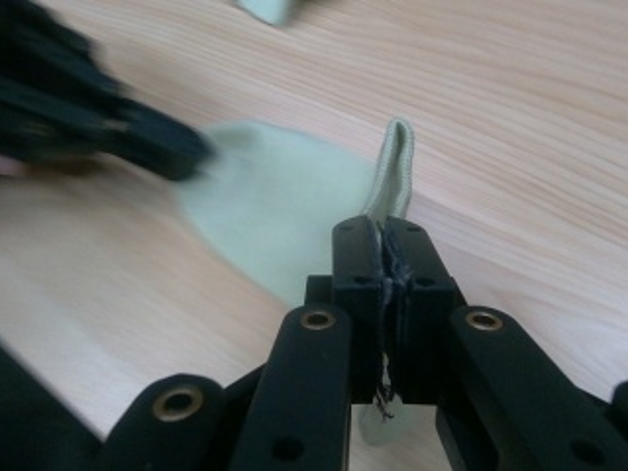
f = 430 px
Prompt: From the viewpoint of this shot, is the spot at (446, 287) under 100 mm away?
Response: yes

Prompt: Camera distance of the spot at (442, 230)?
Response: I'd estimate 186 mm.

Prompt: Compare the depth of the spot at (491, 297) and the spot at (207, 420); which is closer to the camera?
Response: the spot at (207, 420)

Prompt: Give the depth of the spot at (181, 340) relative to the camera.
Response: 179 mm, roughly.

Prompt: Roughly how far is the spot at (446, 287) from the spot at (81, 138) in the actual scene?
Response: About 162 mm apart.

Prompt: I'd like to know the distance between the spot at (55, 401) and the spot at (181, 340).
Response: Estimated: 57 mm.

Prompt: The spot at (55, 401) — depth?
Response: Estimated at 179 mm.

